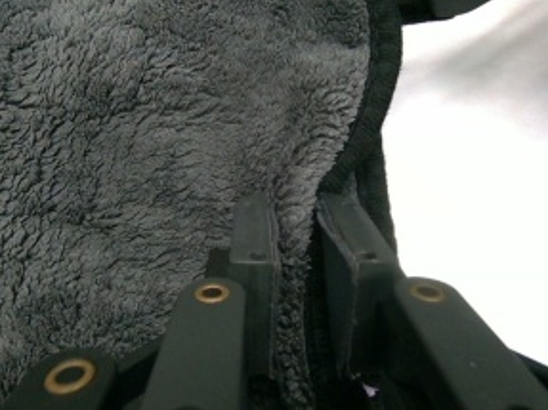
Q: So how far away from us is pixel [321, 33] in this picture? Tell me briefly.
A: Around 116mm.
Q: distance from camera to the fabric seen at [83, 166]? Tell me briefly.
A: Its depth is about 99mm.
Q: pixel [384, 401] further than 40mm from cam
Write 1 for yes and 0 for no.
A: 1
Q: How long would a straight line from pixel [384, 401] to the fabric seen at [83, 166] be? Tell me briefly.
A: They're about 83mm apart.
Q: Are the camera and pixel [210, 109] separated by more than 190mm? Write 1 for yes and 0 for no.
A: 0
